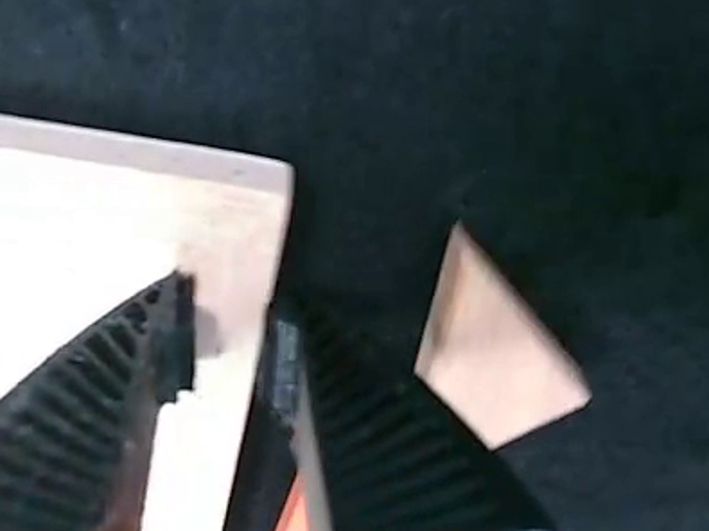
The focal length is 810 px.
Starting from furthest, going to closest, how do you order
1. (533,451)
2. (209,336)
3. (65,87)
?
(533,451), (209,336), (65,87)

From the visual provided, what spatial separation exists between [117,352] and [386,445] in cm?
3.6

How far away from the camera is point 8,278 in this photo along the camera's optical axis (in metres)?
0.11

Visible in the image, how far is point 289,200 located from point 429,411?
3.3cm

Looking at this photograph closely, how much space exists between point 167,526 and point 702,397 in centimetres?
9.3

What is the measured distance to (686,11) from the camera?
9.9cm

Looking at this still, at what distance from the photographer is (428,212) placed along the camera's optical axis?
115mm

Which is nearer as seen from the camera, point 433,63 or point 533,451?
point 433,63

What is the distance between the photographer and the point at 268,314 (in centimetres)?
11.9

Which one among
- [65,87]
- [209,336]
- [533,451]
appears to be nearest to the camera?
[65,87]

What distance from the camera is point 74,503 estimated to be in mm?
85

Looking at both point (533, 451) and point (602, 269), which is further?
point (533, 451)

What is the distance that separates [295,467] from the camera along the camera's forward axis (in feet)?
0.48

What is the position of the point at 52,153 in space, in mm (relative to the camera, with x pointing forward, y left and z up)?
(99, 38, 14)

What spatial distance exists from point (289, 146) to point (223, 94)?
0.45 inches

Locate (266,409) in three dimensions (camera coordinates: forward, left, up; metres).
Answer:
(0.138, 0.015, -0.024)

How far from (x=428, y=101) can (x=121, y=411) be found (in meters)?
0.05

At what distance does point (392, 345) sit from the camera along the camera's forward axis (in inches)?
5.10

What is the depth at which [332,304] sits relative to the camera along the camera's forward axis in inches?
4.85

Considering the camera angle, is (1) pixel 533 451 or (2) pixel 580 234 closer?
(2) pixel 580 234

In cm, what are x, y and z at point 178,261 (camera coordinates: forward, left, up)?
(11.1, 2.4, 0.1)

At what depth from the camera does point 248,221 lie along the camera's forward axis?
0.347ft

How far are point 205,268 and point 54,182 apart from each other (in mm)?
24
